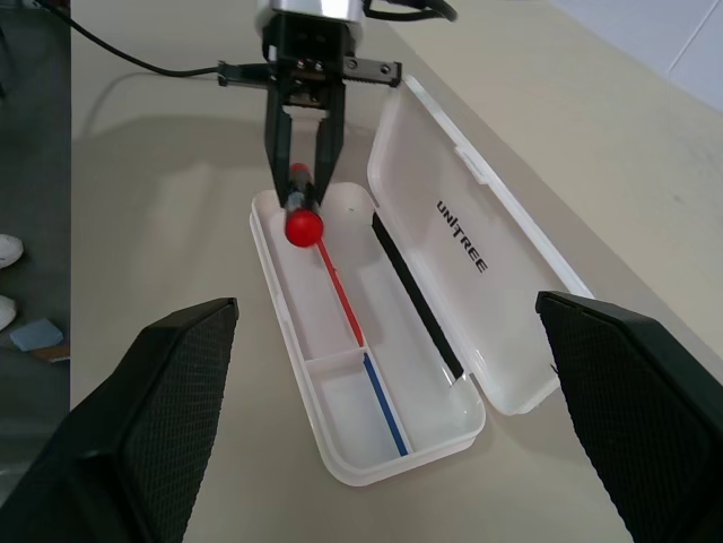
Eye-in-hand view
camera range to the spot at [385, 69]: 26.9 cm.
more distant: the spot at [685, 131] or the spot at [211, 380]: The spot at [685, 131].
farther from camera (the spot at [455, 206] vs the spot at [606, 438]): The spot at [455, 206].
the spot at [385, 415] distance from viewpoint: 23.3 cm.
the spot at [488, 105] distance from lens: 50.2 cm.
